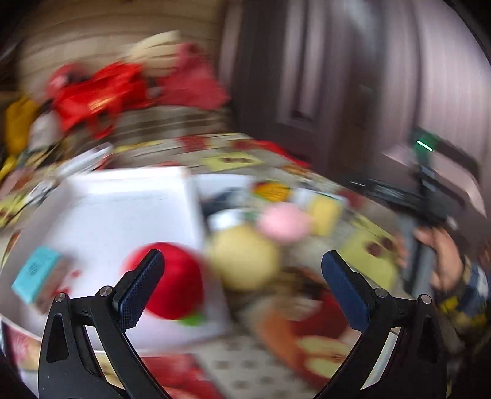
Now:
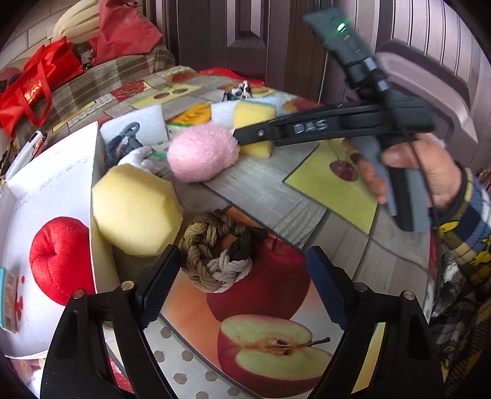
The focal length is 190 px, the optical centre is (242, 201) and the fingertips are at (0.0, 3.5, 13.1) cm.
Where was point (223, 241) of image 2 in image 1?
[300, 286]
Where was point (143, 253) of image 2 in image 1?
[247, 287]
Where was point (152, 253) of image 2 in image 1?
[253, 288]
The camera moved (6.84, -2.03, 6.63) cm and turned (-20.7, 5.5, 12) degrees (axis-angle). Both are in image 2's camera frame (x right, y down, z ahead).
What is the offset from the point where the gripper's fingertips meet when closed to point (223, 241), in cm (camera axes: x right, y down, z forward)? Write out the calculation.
Match in image 1: (300, 286)
Lens distortion: too large to triangulate
Depth ≈ 13.0 cm
Right of the camera = (x - centre x) · depth / focal length = (223 - 242) · 13.0 / 190 = -1.3 cm
Down from the camera = (y - centre y) · depth / focal length = (241 - 201) · 13.0 / 190 = 2.7 cm
From the fingertips = (right, down, depth) - fingertips = (-1.3, 2.7, 13.0) - (0.0, 3.5, 13.1) = (-1.3, -0.8, -0.1) cm
Between the fingers? yes
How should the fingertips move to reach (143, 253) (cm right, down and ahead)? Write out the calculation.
Match in image 1: (247, 287)
Lens distortion: too large to triangulate
Depth ≈ 11.6 cm
Right of the camera ≈ -7.0 cm
Down from the camera ≈ 3.7 cm
From the fingertips = (right, down, depth) - fingertips = (-7.0, 3.7, 11.6) - (0.0, 3.5, 13.1) = (-7.0, 0.2, -1.5) cm
Between the fingers? no
